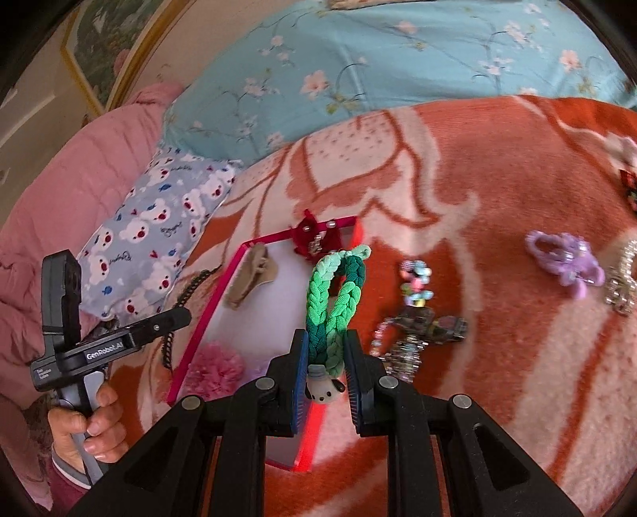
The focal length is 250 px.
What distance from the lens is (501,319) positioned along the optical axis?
0.530 ft

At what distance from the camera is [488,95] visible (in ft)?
0.937

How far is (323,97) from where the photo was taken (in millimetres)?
412

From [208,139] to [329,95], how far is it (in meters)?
0.377

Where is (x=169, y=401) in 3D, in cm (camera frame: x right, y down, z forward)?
(-19.6, 16.4, 23.7)

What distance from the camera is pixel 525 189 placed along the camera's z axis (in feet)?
0.689

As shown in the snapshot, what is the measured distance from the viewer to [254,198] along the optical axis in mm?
520

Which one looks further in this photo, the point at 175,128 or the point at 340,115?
the point at 175,128

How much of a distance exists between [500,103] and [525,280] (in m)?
0.345

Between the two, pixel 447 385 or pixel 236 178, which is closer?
pixel 447 385

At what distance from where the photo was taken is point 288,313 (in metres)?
0.285

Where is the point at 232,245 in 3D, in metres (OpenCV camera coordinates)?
(-0.181, -0.055, 0.467)

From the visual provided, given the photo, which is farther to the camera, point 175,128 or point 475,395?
point 175,128

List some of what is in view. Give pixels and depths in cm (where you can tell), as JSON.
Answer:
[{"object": "dark sparkly clip", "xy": [430, 326], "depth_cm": 20.1}, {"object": "green braided hair tie", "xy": [334, 302]}, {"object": "bear-print pillow", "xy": [150, 242], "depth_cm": 44.6}, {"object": "pastel bead band", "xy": [416, 282]}, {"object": "purple scrunchie", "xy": [561, 258]}]

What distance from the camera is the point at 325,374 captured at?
11.5 centimetres

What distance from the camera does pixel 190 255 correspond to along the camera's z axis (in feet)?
1.805

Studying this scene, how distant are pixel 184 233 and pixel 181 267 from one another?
0.082m

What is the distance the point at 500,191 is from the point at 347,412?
30.3 centimetres
